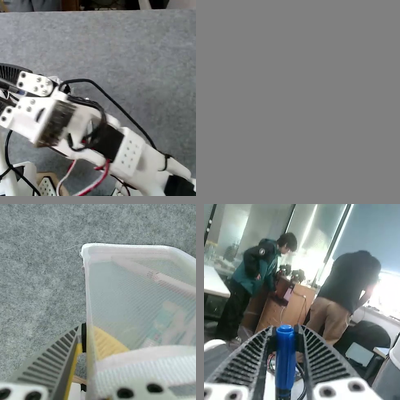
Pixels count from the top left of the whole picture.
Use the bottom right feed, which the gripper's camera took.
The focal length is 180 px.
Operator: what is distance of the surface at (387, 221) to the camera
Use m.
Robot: 2.17 meters
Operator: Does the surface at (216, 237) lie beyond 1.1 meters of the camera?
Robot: yep
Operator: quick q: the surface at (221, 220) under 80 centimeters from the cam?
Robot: nope
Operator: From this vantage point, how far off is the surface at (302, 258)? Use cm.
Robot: 262 centimeters
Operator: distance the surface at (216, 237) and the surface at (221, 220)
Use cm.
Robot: 19 centimeters
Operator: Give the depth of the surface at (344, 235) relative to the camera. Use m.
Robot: 2.62 meters
